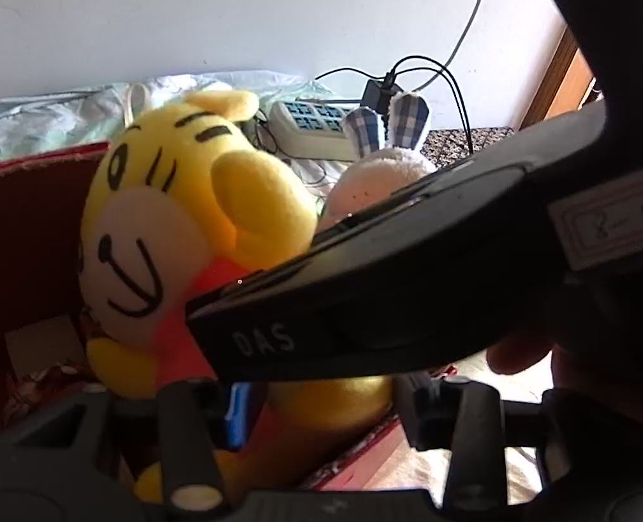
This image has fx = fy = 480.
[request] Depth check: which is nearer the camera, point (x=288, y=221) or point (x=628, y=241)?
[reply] Point (x=628, y=241)
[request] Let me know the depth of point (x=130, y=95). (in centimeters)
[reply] About 51.8 cm
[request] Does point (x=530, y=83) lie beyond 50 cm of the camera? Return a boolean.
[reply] True
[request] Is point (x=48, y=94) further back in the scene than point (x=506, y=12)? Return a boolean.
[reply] False
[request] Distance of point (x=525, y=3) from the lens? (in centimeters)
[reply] About 98.8 cm
